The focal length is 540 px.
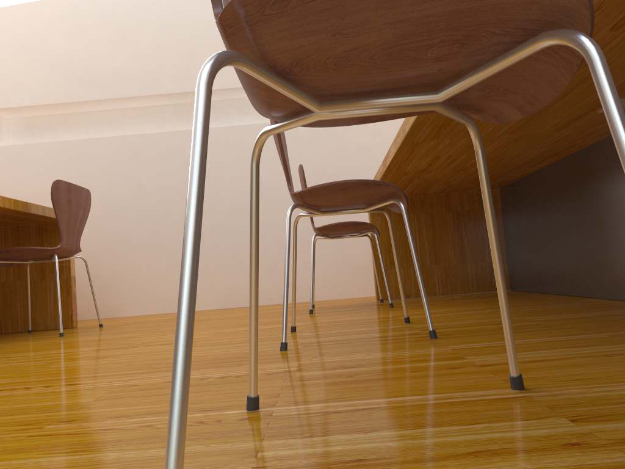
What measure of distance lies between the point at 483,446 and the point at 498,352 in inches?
21.4

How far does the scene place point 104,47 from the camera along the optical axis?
12.1 ft

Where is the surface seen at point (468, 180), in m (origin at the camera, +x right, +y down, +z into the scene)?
(0.74, -0.26, 2.57)

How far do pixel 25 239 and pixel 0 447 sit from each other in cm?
246

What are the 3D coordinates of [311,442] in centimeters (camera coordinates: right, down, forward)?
(0, 22, 57)

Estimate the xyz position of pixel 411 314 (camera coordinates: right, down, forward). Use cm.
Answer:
(37, 29, 199)

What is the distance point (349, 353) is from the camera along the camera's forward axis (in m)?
1.17

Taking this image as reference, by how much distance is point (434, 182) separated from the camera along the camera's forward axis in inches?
100

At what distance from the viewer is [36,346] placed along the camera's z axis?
6.35ft

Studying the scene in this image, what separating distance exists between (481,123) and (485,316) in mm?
600

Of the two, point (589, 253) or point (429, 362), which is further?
point (589, 253)

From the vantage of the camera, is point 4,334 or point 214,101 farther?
point 214,101

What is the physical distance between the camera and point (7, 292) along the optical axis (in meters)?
2.81

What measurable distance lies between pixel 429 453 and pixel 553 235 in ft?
6.73

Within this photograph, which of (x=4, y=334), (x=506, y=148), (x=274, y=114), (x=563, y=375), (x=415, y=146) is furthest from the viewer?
(x=4, y=334)

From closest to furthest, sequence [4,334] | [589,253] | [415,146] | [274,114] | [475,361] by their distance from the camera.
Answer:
1. [274,114]
2. [475,361]
3. [415,146]
4. [589,253]
5. [4,334]

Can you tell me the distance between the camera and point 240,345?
1.46 metres

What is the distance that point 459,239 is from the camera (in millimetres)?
2961

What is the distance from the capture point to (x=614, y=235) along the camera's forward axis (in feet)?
6.07

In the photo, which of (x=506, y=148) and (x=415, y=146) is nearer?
(x=415, y=146)

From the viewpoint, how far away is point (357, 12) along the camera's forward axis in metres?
0.40

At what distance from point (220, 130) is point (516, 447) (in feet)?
11.0

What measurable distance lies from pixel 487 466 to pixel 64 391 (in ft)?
2.64
